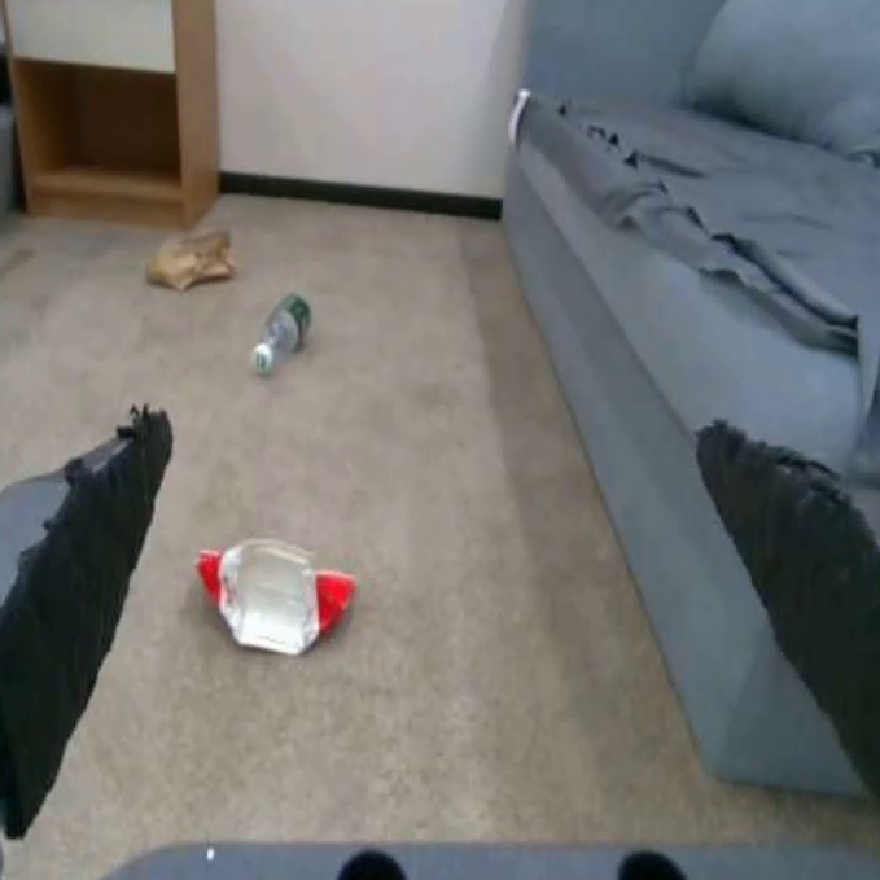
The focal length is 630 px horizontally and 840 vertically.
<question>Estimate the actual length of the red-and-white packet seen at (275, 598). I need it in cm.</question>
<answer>14.5 cm</answer>
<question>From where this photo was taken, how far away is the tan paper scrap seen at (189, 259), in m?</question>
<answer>1.283 m</answer>
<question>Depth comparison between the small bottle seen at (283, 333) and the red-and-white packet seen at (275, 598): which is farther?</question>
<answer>the small bottle</answer>
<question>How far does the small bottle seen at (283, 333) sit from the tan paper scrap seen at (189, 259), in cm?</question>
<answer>35.1 cm</answer>
